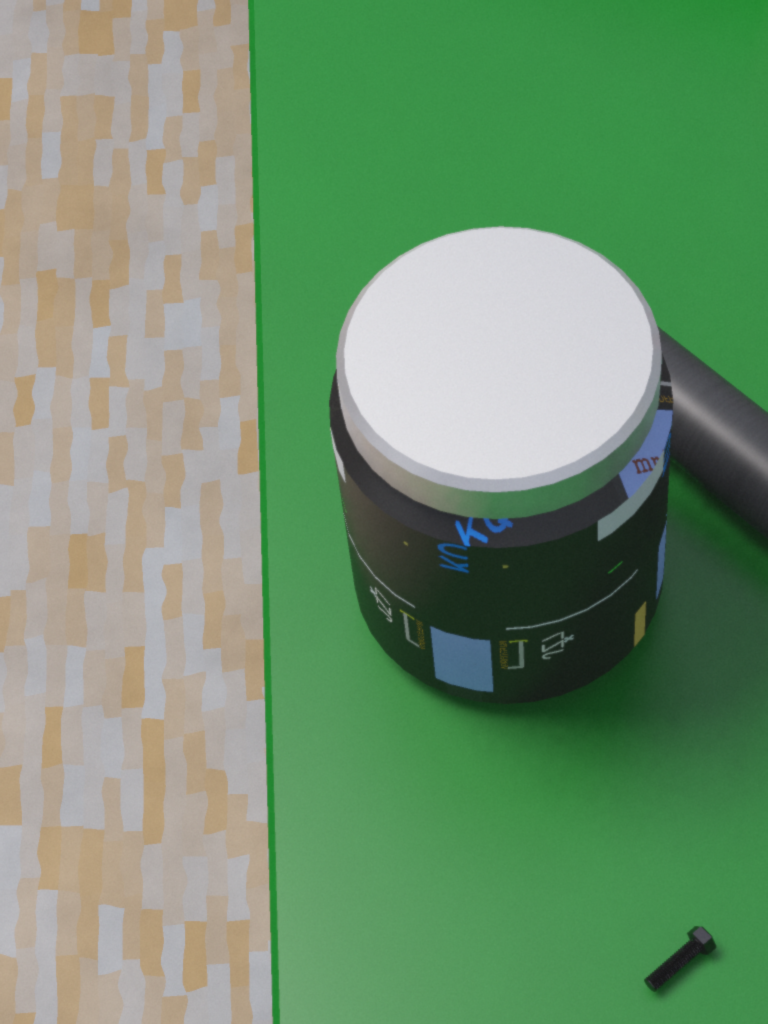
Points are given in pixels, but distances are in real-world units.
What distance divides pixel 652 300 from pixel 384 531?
151 mm

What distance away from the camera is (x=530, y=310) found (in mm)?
559

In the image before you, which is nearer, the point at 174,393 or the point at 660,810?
the point at 660,810

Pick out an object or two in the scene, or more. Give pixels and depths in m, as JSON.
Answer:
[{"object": "jar", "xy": [503, 462], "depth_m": 0.538}]

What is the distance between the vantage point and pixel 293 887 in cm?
59.7

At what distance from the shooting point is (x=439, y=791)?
608mm

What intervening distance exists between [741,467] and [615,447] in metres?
0.093

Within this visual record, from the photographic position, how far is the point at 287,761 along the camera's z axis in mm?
615

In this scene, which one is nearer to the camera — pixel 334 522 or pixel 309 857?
pixel 309 857

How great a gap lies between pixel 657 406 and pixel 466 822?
116 mm

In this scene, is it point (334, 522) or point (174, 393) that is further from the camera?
point (174, 393)

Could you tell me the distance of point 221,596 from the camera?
1586mm

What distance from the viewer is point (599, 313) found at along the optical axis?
55.7 cm

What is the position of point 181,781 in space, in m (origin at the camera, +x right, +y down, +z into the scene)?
(-0.123, 0.164, 1.518)

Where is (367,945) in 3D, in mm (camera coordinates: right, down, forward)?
(-4, 102, 588)

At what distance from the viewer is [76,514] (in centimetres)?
162.6

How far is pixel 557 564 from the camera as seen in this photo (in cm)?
56.0

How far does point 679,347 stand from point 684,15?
13.8cm
